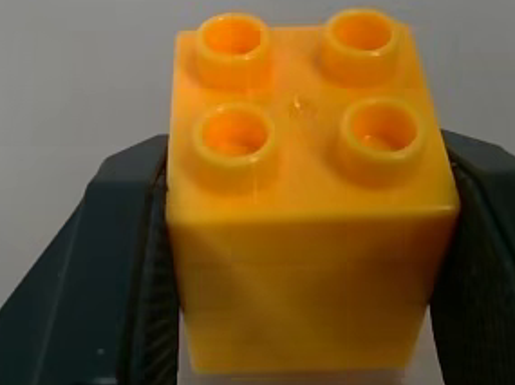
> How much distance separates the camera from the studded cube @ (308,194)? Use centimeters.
7.6 cm
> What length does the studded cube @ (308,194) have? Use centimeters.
4.7 cm
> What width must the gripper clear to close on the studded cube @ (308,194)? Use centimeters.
3.1 cm
